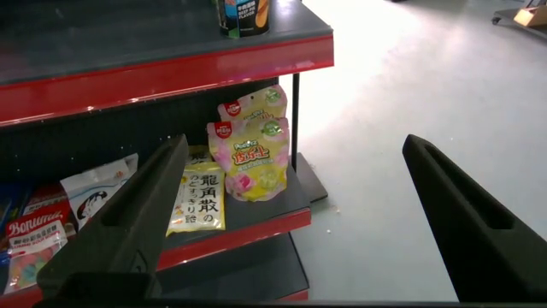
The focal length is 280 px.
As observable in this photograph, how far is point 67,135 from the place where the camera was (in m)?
0.729

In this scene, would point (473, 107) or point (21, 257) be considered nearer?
point (21, 257)

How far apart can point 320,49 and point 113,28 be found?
0.293 metres

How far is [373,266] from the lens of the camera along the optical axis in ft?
3.728

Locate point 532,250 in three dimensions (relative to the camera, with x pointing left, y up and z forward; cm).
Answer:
(-6.6, -2.4, 7.2)

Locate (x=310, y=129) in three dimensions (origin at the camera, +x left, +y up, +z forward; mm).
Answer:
(-220, 146, 1680)

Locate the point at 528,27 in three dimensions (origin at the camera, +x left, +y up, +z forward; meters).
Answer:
(-2.373, 1.180, 2.624)

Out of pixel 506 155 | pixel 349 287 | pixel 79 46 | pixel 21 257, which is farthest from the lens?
pixel 506 155

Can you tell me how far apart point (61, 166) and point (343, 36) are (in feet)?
7.745

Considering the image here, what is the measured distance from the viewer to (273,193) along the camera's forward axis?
0.715 metres

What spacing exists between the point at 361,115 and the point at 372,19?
1.508 m

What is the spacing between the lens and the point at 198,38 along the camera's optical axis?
1.184 ft

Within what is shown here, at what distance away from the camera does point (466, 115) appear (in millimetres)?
1803

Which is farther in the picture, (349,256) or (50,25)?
(349,256)

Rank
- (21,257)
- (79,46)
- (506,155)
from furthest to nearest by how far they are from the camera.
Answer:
(506,155)
(21,257)
(79,46)

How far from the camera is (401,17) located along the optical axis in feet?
9.118

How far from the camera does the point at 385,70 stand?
2.110 meters

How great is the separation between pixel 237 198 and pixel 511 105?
82.00 inches

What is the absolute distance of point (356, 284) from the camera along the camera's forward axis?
1.089m

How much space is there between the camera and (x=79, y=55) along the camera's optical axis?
336mm

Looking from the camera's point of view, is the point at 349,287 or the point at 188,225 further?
the point at 349,287

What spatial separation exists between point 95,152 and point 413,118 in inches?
67.41

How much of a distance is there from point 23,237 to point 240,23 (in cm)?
64.7
